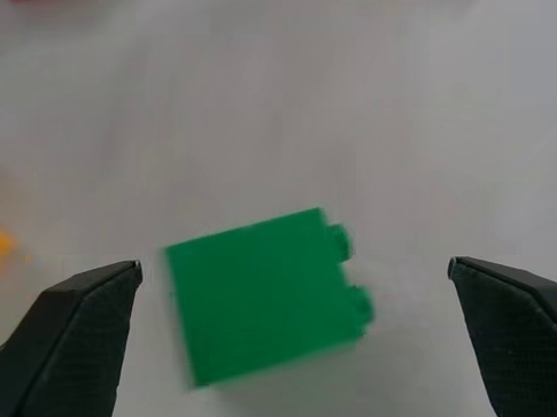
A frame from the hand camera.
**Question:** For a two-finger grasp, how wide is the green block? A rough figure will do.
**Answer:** About 0.04 m.

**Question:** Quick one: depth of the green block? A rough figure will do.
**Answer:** About 0.10 m.

